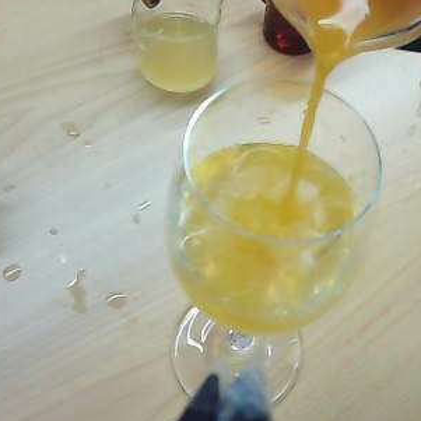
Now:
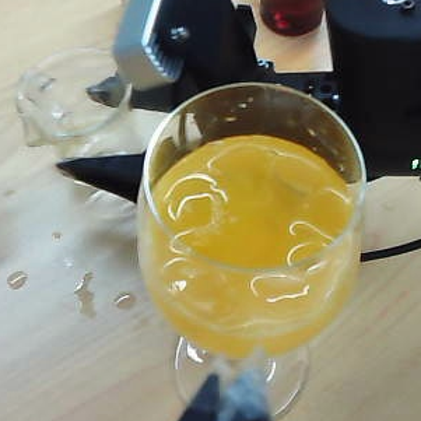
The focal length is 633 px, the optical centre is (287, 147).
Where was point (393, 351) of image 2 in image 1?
[374, 364]
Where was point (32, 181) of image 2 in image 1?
[33, 178]
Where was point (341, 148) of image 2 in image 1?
moved
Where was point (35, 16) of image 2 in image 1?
[45, 18]
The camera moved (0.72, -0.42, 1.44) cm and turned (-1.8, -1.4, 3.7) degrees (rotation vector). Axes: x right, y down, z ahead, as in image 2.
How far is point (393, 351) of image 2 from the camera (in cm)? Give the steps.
Same point in image 1: (374, 364)
Lens distortion: small
Without the rotation = (374, 364) rotated by (1.8, 1.4, -3.7) degrees = (402, 336)
Shift in y = 336 - 351 = -15 px
Pixels from centre = 336 - 147 = 189 px
Depth = (focal length * move down - pixels from centre * move ahead) / shift = (633 * (-0.42) - 189 * 1.44) / (-15) = (-265.86 - 272.16) / (-15) = -538.02 / (-15) = 35.9 cm
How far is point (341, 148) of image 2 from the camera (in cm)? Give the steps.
Same point in image 1: it moved, so can't triangulate
Depth ≈ 21.6 cm
